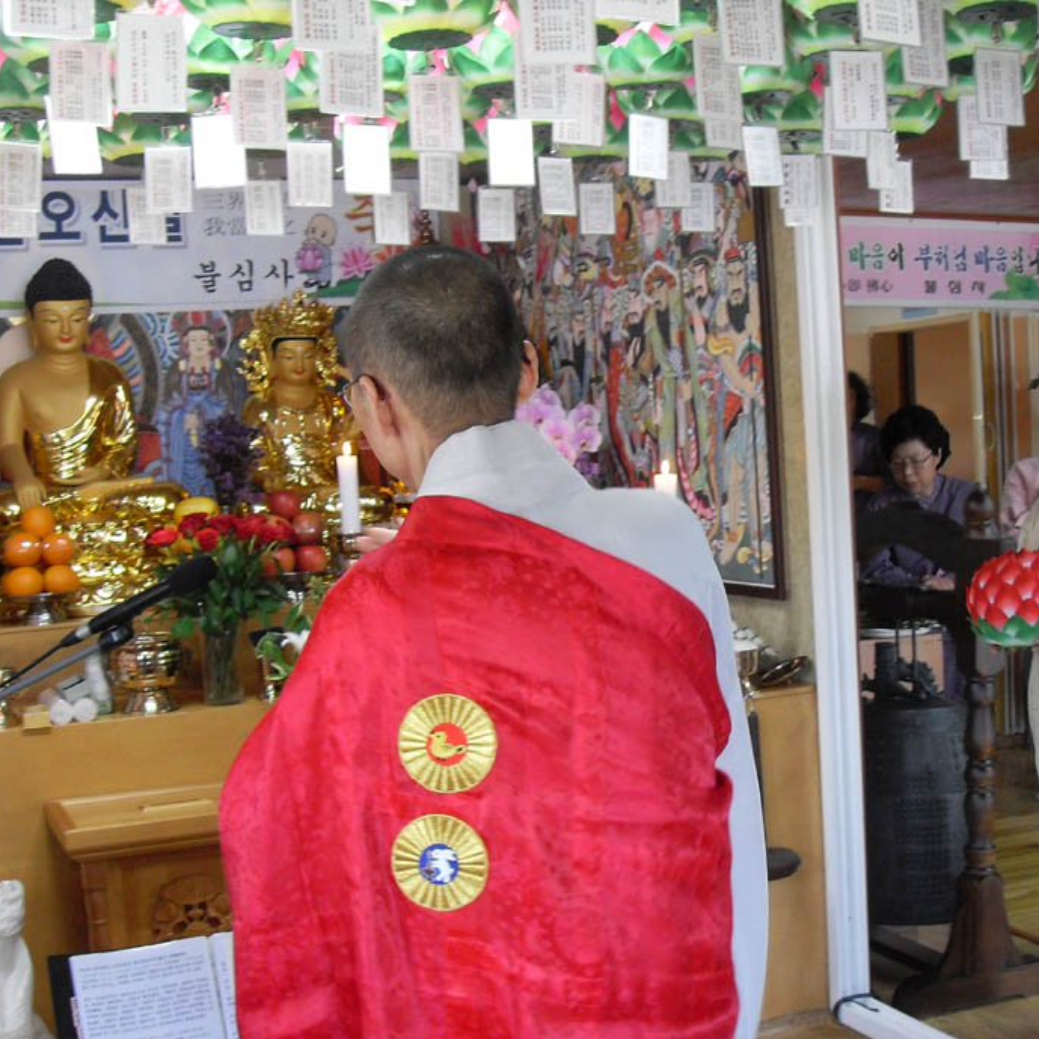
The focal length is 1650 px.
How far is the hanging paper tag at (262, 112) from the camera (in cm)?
244.8
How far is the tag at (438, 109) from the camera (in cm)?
240.0
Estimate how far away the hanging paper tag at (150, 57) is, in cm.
199.5
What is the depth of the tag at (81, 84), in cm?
259.7
